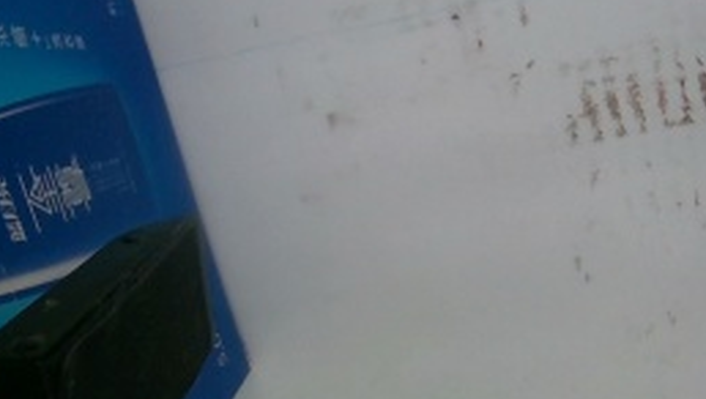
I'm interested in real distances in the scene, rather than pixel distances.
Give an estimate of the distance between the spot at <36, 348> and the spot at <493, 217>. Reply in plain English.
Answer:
Measured in 3D, the distance from the spot at <36, 348> to the spot at <493, 217> is 25.4 cm.
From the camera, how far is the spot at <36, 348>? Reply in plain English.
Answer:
The distance from the camera to the spot at <36, 348> is 6.4 cm.
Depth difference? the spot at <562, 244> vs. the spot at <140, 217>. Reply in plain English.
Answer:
The extra depth of the spot at <562, 244> over the spot at <140, 217> is 4.2 cm.
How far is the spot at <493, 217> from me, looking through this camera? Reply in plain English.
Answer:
The camera is separated from the spot at <493, 217> by 29.5 cm.
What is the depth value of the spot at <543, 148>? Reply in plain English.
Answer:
The spot at <543, 148> lies at roughly 28.5 cm from the camera.
